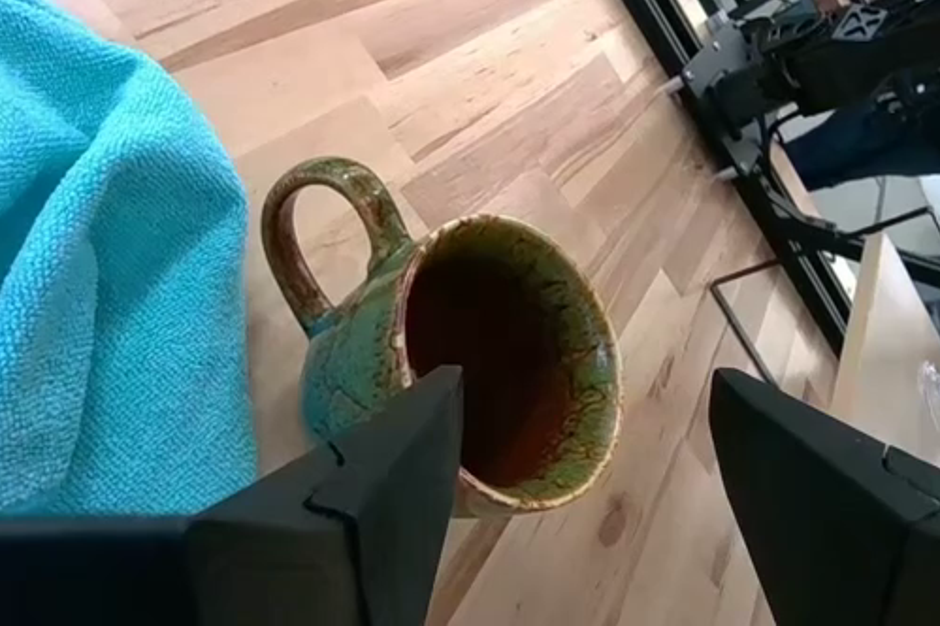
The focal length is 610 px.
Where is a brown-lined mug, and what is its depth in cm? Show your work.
Location: (473, 298)
Edges: (283, 293), (621, 415)
Size in pixels = √((621 − 283)² + (415 − 293)²) = 359 px
True size ≈ 14.0 cm
Distance from the camera = focal length × true size / size in pixels = 610 × 14.0 / 359 = 23.8 cm
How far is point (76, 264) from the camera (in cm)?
19.6
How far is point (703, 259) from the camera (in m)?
0.560
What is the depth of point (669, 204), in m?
0.542
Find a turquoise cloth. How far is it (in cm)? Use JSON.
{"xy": [93, 398], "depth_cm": 19.9}
